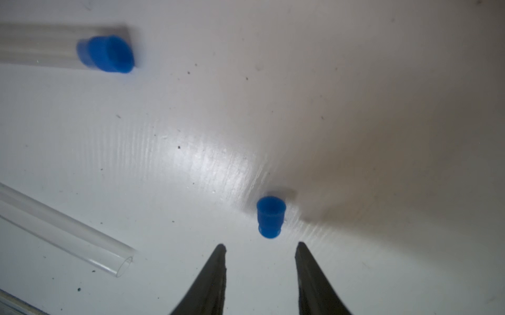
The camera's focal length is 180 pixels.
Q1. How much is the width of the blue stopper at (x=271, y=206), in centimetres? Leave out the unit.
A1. 1.6

